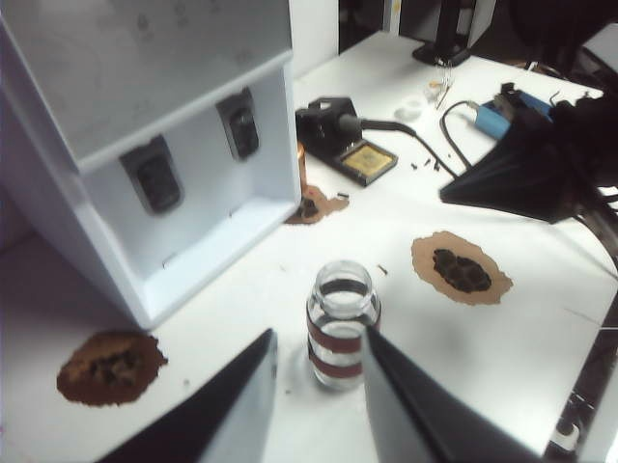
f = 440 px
Pixel [417, 126] appears at a camera distance of 68 cm.
Pixel [90, 70] appears at a camera distance of 27 cm.
Pixel [100, 79] appears at a camera distance of 28 cm.
Pixel [511, 264] appears at a camera distance of 49 cm.
